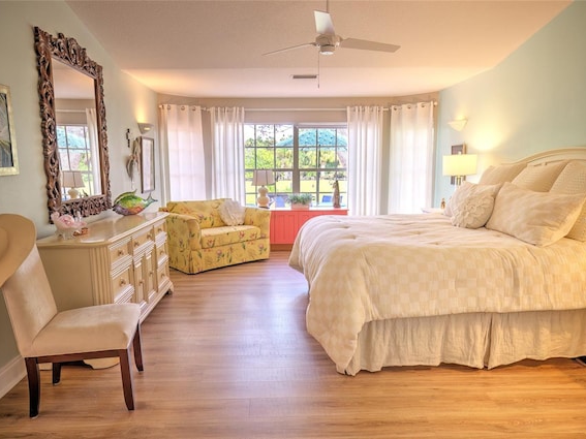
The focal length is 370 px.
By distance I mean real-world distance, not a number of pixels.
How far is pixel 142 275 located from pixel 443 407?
242 cm

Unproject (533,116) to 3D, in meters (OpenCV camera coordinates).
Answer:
(2.32, -1.00, 3.63)

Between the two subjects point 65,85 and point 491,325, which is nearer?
point 491,325

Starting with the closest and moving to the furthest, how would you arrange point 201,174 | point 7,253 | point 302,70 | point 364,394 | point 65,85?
point 7,253, point 364,394, point 65,85, point 302,70, point 201,174

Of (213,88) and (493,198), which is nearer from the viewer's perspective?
(493,198)

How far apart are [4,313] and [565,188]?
382 centimetres

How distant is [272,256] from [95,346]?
3.62 meters

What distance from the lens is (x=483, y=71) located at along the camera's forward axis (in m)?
4.54

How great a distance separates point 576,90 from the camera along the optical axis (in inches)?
123

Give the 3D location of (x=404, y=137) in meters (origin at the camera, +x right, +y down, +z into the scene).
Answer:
(1.78, -1.31, 5.99)

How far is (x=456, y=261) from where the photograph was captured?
228 centimetres

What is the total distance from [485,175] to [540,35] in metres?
1.36

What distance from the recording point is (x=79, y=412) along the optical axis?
2.01 m

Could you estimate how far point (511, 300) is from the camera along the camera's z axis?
229cm

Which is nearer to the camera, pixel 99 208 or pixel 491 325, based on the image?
pixel 491 325

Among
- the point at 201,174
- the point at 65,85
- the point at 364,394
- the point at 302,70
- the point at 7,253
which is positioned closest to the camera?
the point at 7,253

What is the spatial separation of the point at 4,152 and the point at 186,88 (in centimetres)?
337

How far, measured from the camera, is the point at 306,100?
19.8 feet

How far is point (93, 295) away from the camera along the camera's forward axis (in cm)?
238

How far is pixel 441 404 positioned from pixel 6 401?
2466 millimetres

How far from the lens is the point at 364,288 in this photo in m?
2.24

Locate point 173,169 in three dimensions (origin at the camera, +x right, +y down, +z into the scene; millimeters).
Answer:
(-1905, -787, 5872)

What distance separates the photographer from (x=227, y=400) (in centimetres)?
211
